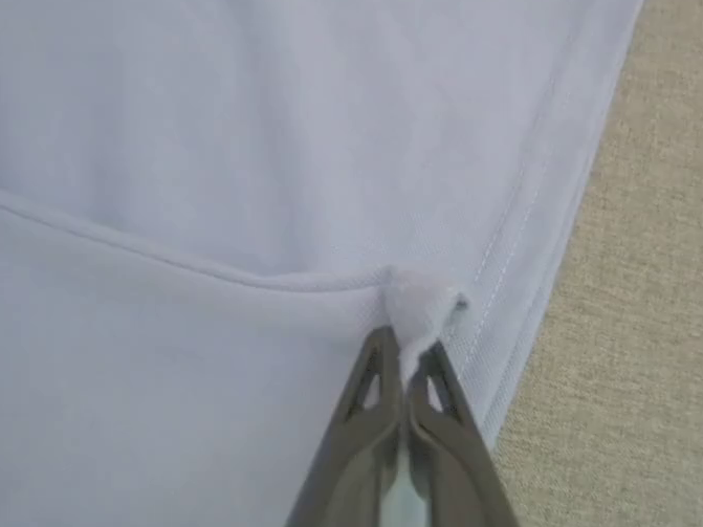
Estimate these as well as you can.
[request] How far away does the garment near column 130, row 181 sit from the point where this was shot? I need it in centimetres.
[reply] 16.3
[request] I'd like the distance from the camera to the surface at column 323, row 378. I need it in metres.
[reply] 0.139
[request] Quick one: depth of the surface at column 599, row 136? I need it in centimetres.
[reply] 16.5
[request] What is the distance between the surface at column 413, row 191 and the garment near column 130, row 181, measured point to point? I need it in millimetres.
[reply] 86
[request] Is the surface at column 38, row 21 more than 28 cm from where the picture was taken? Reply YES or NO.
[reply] NO
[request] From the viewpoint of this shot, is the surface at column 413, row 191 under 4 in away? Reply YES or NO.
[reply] NO
